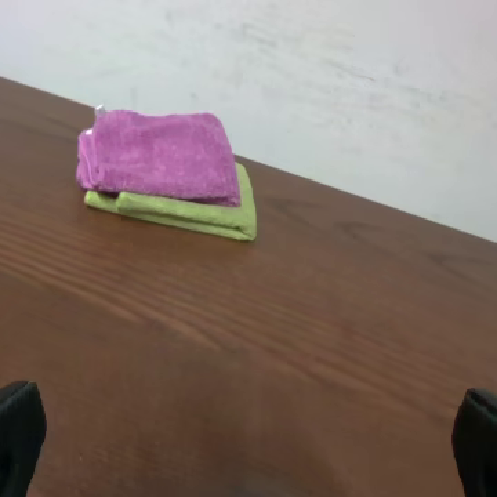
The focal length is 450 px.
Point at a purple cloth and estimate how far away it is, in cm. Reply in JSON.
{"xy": [162, 156], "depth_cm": 45.0}
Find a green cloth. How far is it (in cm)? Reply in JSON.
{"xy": [225, 221], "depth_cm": 43.8}
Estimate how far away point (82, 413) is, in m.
0.261
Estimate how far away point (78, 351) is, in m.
0.295
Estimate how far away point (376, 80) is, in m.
0.579
